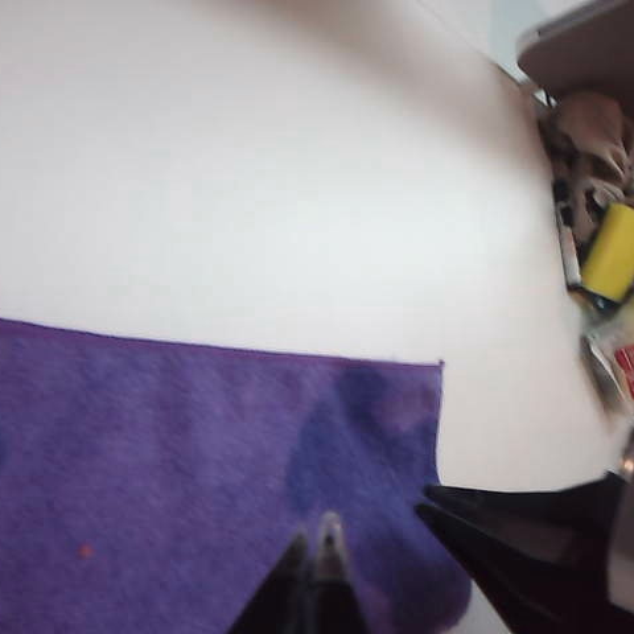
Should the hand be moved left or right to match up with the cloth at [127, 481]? left
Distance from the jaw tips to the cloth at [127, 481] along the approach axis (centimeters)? 9.2
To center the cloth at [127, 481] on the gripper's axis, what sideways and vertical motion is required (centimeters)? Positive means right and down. (-7.8, 7.4)
